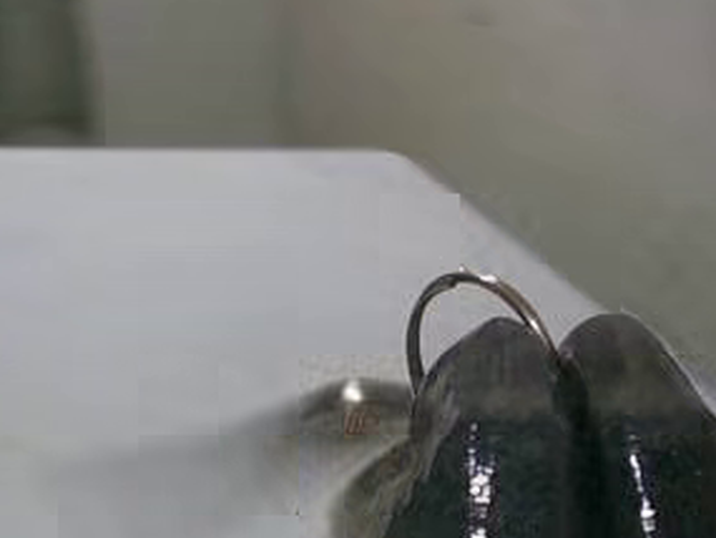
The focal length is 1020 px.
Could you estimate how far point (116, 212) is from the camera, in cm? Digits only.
85.3
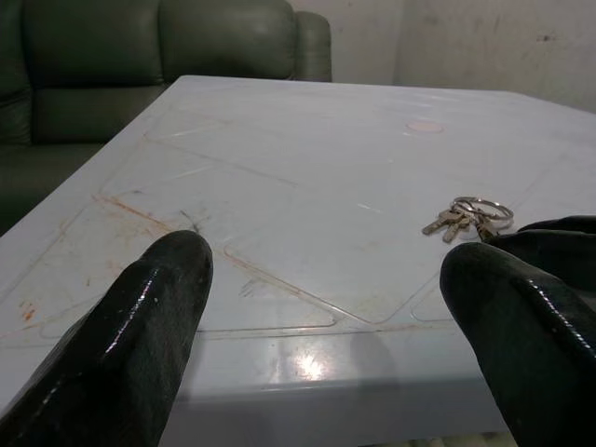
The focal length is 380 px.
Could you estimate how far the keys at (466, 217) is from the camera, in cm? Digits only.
27.9
